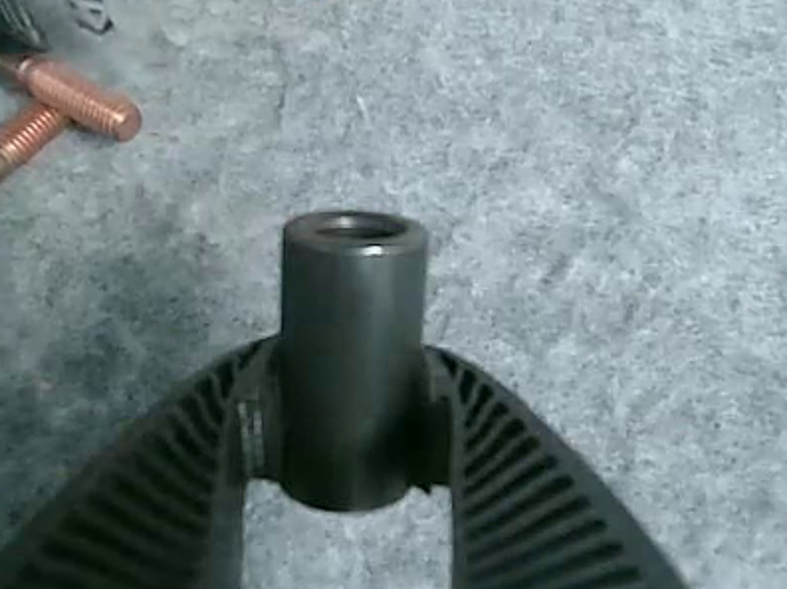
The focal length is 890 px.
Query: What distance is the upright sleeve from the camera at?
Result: 11.0 centimeters
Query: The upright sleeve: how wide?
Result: 1.8 centimeters
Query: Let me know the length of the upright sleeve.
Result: 3.9 centimeters
